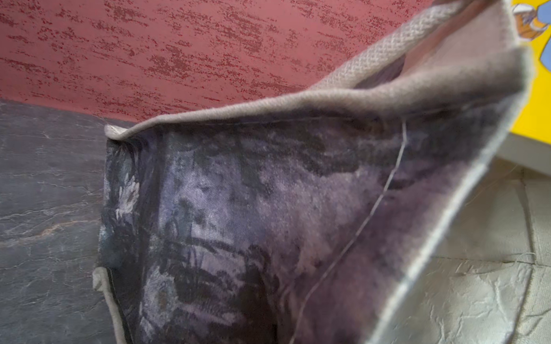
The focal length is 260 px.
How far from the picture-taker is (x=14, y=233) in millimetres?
274

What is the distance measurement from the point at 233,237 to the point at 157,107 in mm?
516

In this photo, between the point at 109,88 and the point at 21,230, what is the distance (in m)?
0.306

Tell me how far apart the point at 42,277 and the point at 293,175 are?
0.294 m

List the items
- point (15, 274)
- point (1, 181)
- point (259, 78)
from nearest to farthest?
point (15, 274), point (1, 181), point (259, 78)

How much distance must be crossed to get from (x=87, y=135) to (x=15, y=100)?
137mm

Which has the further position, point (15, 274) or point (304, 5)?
point (304, 5)

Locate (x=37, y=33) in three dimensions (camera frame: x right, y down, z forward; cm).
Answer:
(-37.9, -20.6, 44.2)

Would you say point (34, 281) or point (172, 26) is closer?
point (34, 281)

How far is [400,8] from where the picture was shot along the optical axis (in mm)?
546

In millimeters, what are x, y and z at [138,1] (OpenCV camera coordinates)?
(-221, -258, 449)

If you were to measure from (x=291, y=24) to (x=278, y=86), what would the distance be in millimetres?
112

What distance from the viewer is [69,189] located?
0.343 meters

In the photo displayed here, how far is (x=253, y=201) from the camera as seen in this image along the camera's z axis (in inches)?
3.61

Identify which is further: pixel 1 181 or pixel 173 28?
pixel 173 28

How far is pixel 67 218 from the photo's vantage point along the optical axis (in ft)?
1.011

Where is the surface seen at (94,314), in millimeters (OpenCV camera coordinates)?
(-162, 120, 235)

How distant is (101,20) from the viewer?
1.481ft

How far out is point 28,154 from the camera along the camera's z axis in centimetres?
37.1

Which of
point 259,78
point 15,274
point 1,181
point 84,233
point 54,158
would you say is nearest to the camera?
point 15,274

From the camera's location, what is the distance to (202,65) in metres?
0.520

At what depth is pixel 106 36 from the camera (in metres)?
0.464

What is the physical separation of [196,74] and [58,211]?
1.059 feet
